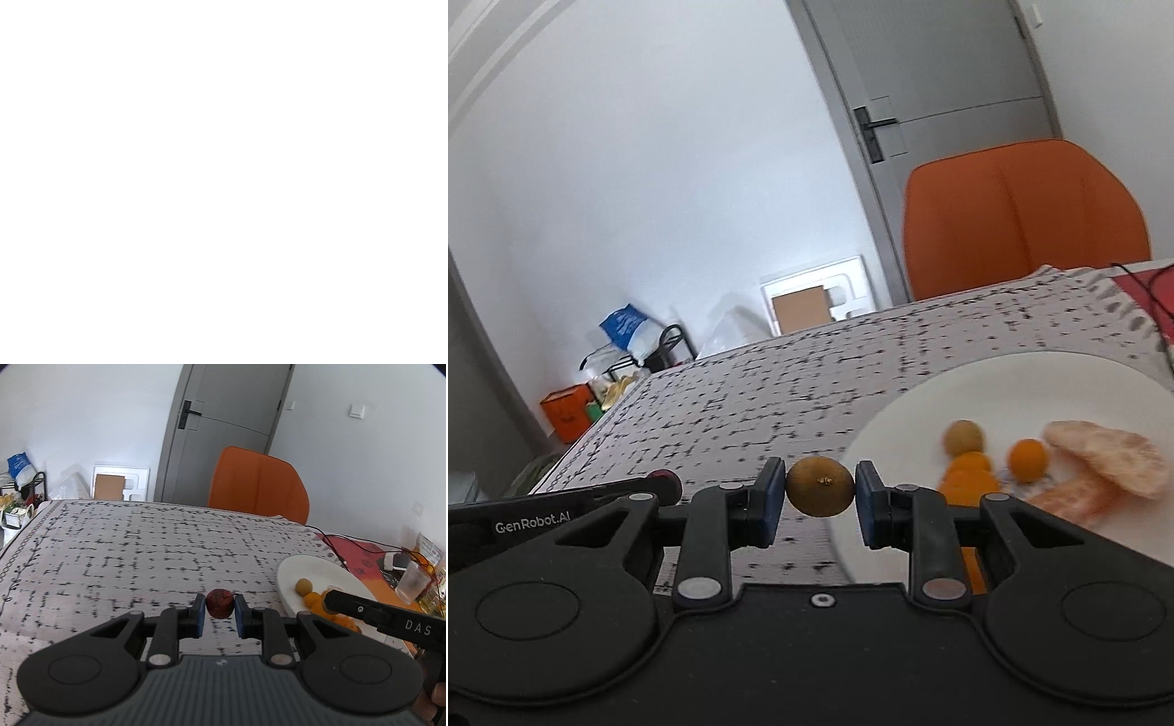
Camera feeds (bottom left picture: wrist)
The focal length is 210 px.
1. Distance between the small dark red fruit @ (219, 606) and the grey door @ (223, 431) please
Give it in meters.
I'd say 1.648 meters.
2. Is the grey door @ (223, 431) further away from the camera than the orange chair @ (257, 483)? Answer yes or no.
Yes
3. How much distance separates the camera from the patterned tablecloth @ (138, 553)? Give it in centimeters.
29.0 centimeters, roughly.
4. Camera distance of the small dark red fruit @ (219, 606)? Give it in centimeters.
The camera is 13.0 centimeters from the small dark red fruit @ (219, 606).
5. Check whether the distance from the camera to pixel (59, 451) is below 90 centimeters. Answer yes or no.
No
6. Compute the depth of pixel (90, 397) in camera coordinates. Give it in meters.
The camera is 0.984 meters from pixel (90, 397).
